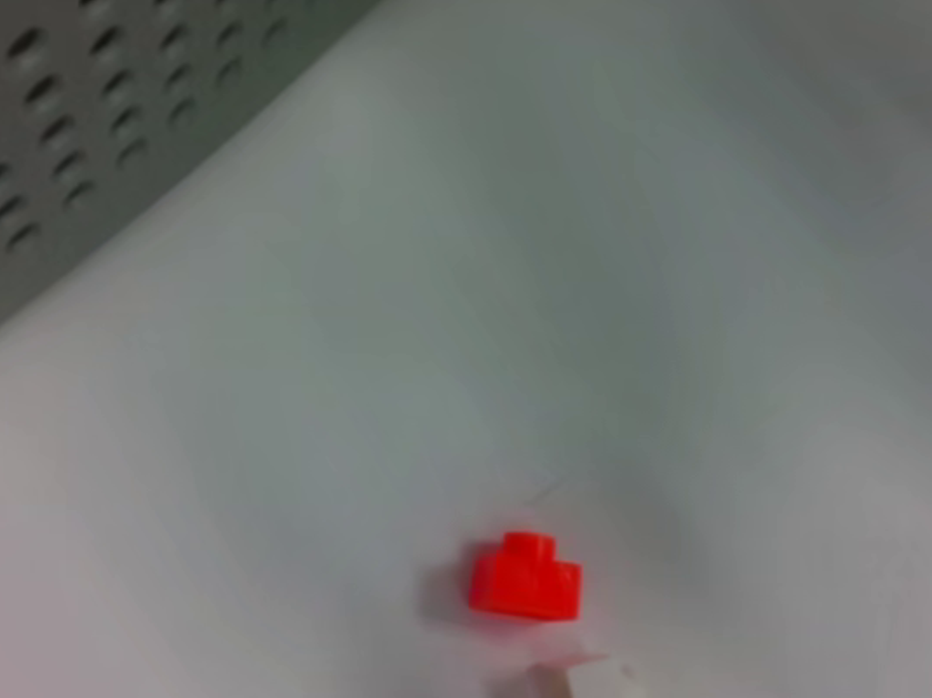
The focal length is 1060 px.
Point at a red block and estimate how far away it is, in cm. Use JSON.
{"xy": [526, 580], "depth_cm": 18.0}
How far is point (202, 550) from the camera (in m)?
0.184
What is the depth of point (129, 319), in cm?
19.0
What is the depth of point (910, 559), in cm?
20.4
